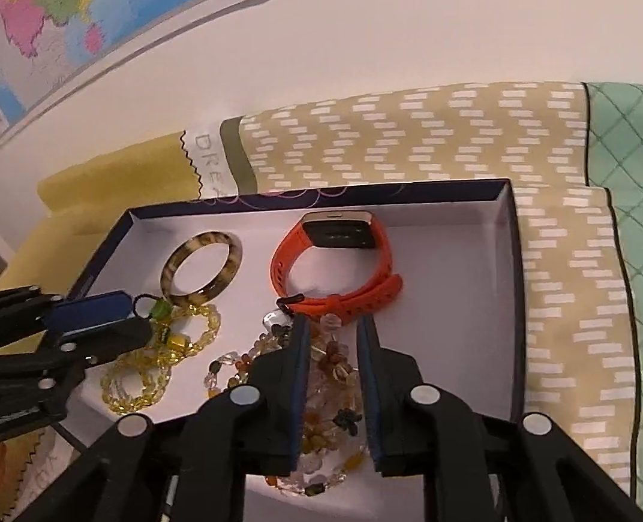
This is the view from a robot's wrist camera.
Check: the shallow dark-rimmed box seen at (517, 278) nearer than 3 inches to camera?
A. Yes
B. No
B
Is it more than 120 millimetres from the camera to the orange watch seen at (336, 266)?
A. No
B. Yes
B
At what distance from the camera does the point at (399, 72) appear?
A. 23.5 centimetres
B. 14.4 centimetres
A
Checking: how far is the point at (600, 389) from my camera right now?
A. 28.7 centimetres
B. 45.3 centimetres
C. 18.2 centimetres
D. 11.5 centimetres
D
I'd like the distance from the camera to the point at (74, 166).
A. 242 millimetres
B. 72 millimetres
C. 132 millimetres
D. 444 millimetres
D
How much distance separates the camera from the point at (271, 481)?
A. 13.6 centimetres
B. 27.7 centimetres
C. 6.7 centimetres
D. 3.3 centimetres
A
